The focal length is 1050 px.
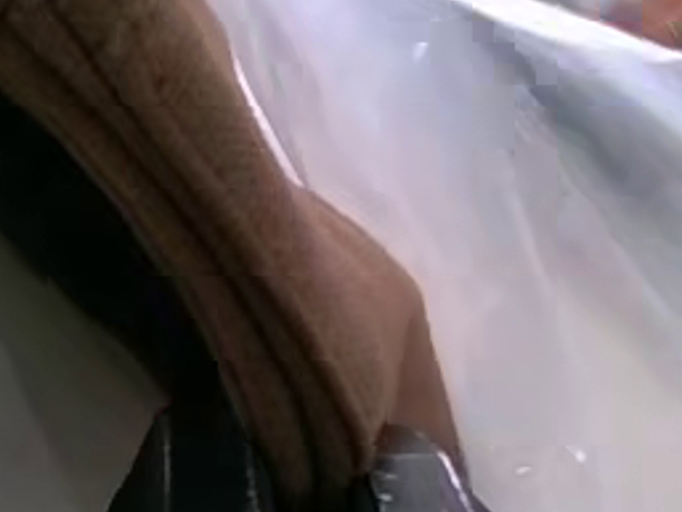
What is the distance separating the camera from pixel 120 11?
0.238 ft

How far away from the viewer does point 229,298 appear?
0.08 metres

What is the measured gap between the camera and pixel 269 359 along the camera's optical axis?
0.08 meters

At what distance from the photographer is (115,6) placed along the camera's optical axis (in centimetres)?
7.2

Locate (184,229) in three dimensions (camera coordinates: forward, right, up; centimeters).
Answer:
(7.6, -1.1, 0.2)

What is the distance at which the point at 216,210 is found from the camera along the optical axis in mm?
75

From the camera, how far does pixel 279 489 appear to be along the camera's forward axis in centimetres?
8.1

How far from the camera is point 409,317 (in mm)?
107

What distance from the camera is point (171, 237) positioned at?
0.251ft

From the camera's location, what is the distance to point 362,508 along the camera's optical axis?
7.7 centimetres
